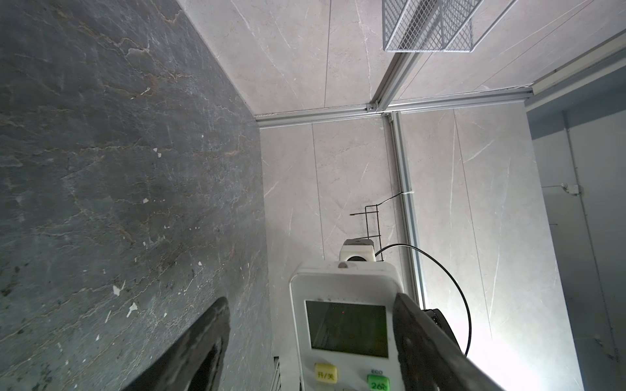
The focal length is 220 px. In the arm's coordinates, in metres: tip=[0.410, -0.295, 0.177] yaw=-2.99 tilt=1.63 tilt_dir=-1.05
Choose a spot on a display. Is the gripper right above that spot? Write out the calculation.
Display: pixel (347, 328)
Where the gripper would land: (310, 311)
Gap right in the picture ≈ 0.015 m
Gap up in the picture ≈ 0.008 m (measured in the arm's xy plane; from this camera angle, the point appears below the landing spot)
Picture right, in the arm's axes = (cos(yaw), sin(yaw)) = (cos(-2.99), sin(-2.99)) = (-0.989, -0.151)
Picture up, in the arm's axes = (-sin(yaw), cos(yaw)) = (0.151, -0.989)
Move = gap right · picture right + gap up · picture up = 0.015 · (-0.989, -0.151) + 0.008 · (0.151, -0.989) = (-0.014, -0.010) m
New position = tip + move = (0.410, -0.295) + (-0.014, -0.010) = (0.396, -0.305) m
Distance to move = √((-0.014)² + (-0.010)²) = 0.017 m
Lined up (within 0.02 m)? 0.017 < 0.02, so yes
